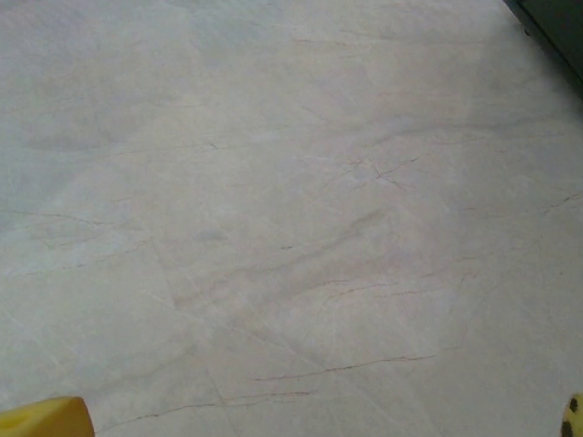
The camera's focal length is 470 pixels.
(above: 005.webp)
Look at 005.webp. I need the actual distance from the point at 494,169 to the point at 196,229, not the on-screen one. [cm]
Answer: Best guess: 14.1 centimeters.
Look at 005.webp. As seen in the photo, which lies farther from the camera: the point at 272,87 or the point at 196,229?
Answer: My answer is the point at 272,87.
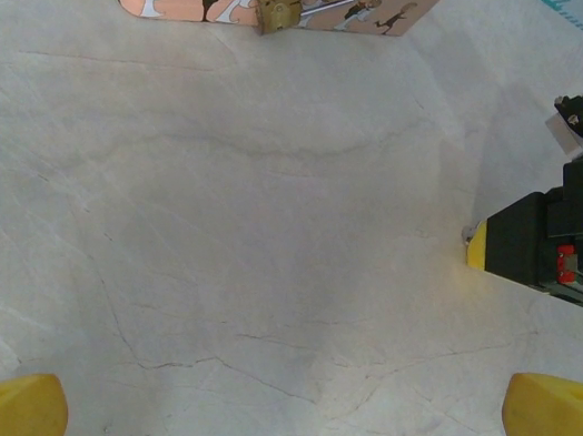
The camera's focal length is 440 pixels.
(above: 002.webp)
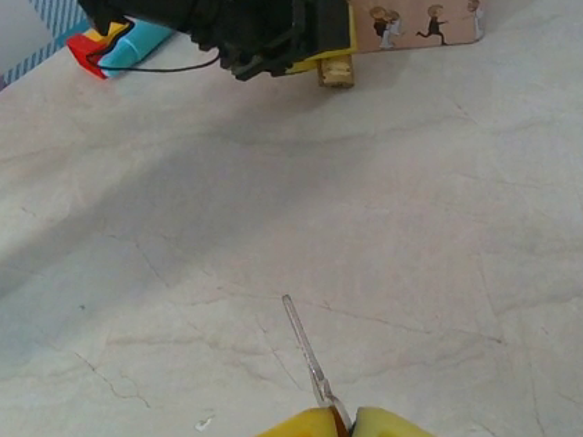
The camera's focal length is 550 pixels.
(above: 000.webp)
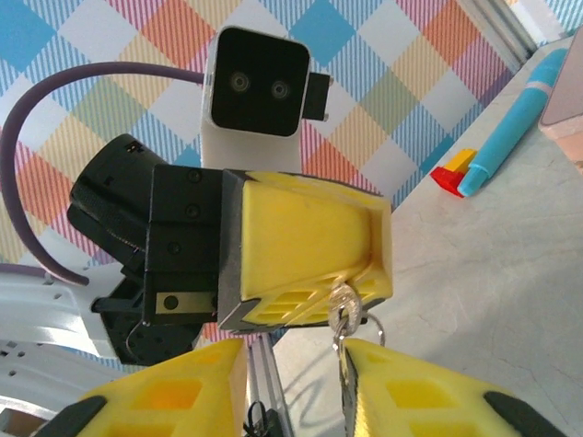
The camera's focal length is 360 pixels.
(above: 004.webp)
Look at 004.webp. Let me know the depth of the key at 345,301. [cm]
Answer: Around 9.7 centimeters.
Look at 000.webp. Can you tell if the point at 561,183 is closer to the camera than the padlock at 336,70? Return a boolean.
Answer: True
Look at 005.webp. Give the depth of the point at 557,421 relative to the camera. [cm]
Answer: Maybe 14.3 centimeters.
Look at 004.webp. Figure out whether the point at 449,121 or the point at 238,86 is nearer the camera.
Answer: The point at 238,86 is closest.
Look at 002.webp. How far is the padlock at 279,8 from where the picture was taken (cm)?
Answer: Its depth is about 26.1 centimeters.
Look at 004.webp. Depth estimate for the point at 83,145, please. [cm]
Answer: Around 59.6 centimeters.
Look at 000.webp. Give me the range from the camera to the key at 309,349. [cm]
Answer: Roughly 29.9 centimeters from the viewpoint.
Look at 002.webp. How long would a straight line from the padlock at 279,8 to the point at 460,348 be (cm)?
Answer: Best guess: 24.5 centimeters.
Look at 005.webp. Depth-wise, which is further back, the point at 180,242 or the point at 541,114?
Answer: The point at 541,114, I'd say.
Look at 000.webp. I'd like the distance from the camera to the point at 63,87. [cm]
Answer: Maybe 61.6 centimeters.
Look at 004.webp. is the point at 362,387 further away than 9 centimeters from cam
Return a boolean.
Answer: False
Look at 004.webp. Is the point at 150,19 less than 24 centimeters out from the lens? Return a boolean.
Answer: False
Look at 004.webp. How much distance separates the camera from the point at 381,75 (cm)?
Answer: That's 66.4 centimeters.
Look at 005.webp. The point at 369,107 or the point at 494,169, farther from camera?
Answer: The point at 369,107 is more distant.
